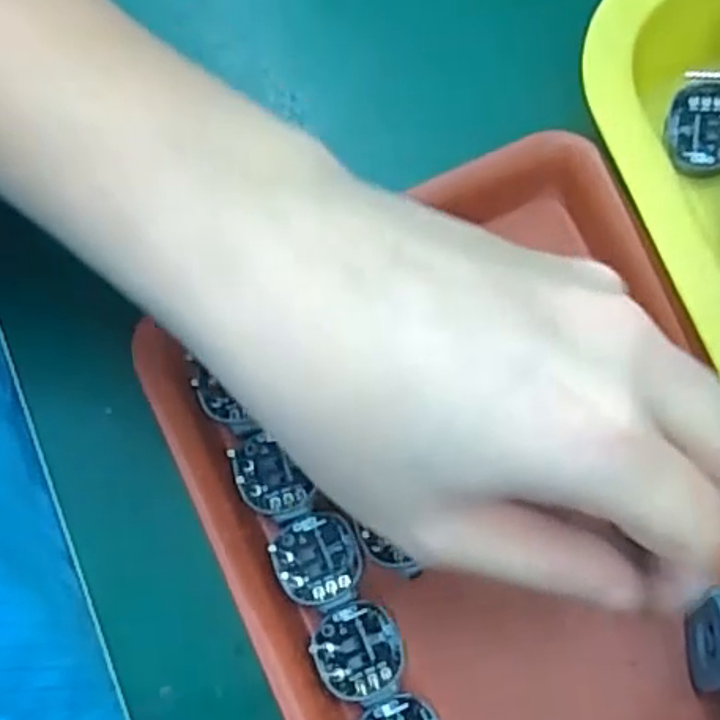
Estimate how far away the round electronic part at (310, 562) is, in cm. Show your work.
Endpoints: (317, 512), (317, 610)
Actual span: about 2.9 cm
Span in pixels = 610 - 512 = 98 px
Focal length: about 890 px
Distance from the camera = focal length * actual span / span in pixels = 890 * 2.9 / 98 = 26.3 cm
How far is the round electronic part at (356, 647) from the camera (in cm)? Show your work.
Endpoints: (357, 600), (357, 705)
Actual span: about 3.0 cm
Span in pixels = 705 - 600 = 105 px
Distance from the camera = focal length * actual span / span in pixels = 890 * 3.0 / 105 = 25.4 cm
